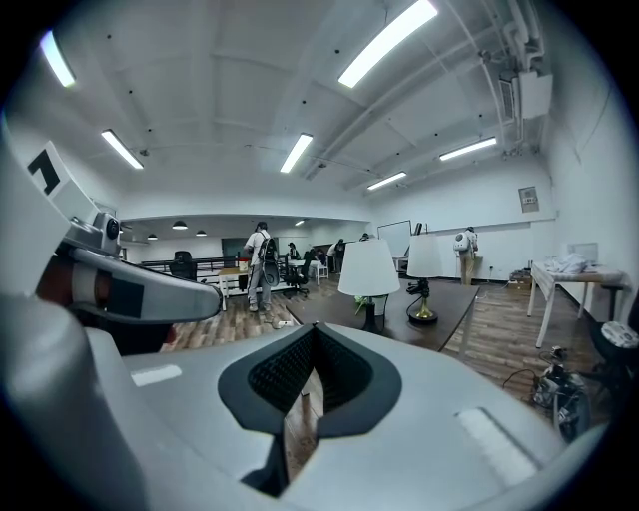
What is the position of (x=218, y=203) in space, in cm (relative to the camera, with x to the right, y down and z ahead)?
(-235.6, -117.4, 307.1)

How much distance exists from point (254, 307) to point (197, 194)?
114.72 inches

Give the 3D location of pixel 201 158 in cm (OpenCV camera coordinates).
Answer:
(-271.5, -219.7, 262.5)

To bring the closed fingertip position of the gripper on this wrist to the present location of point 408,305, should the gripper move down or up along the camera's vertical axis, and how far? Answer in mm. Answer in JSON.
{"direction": "down", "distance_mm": 221}

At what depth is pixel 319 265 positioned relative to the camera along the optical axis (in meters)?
4.22

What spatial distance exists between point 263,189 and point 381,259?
3855mm

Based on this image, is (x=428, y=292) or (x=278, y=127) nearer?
(x=428, y=292)

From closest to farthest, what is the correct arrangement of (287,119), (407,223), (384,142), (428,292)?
(428,292)
(287,119)
(384,142)
(407,223)

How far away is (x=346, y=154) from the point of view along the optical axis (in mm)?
3083

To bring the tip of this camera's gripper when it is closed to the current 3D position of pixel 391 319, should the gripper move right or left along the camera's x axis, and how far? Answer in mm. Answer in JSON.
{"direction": "right", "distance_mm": 319}

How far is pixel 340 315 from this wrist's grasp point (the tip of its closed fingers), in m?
0.62

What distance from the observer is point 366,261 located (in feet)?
1.51

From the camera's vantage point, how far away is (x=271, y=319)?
2.12 meters

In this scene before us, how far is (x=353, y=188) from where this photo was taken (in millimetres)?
4468

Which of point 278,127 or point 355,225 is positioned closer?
point 278,127

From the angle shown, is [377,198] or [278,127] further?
[377,198]

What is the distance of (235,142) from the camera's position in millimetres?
2440

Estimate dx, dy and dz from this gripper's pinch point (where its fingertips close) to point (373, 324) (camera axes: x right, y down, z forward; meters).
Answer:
(0.201, 0.200, 0.382)

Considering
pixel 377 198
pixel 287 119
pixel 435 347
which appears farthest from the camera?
pixel 377 198

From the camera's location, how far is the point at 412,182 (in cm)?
365.8

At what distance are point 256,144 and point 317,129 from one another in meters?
1.29

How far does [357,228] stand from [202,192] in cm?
499.3

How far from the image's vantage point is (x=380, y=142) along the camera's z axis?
8.548ft

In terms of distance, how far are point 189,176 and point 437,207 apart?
6.13 metres

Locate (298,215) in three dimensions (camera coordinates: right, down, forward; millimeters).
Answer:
(-561, -1028, 3982)

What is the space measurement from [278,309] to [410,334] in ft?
7.87

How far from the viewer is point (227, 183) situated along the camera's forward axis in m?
3.13
